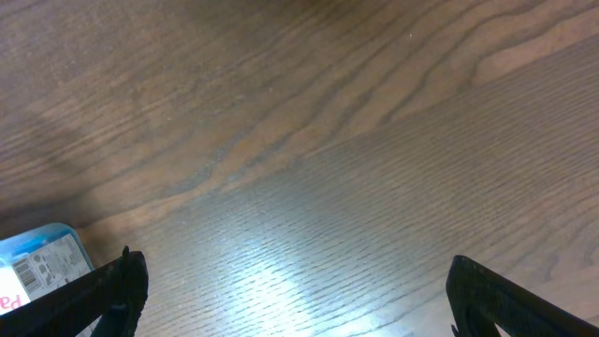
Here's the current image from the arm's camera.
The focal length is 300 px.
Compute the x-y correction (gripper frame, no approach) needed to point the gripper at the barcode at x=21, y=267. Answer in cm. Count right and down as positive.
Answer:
-18.9, 7.7
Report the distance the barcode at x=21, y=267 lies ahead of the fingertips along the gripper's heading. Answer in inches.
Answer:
3.4
